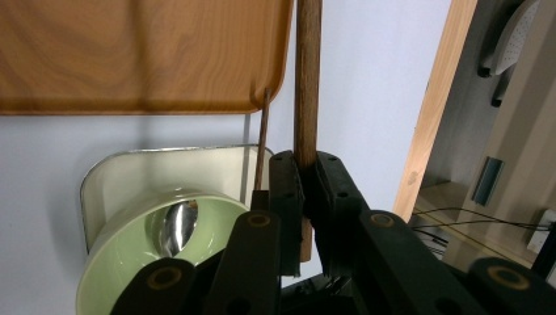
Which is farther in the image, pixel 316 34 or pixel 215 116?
pixel 215 116

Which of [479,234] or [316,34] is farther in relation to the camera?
[479,234]

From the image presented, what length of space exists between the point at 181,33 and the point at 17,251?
180mm

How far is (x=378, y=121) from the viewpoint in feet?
1.092

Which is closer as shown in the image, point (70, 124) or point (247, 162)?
point (70, 124)

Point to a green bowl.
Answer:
[123, 276]

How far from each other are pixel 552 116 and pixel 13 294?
57.23 inches

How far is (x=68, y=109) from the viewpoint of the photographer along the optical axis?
0.554ft

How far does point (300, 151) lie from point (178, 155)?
149mm

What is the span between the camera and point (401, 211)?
0.473 m

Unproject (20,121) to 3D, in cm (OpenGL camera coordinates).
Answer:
(-14.9, 2.1, -16.4)

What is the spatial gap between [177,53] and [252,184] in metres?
0.128

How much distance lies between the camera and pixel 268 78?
234 millimetres

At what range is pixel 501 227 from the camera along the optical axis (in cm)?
116.4

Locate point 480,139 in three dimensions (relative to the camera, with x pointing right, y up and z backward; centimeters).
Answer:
(134.5, 11.6, -186.5)

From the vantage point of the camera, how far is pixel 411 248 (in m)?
0.061

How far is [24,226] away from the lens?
0.599ft

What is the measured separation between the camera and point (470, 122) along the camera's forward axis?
5.596 ft
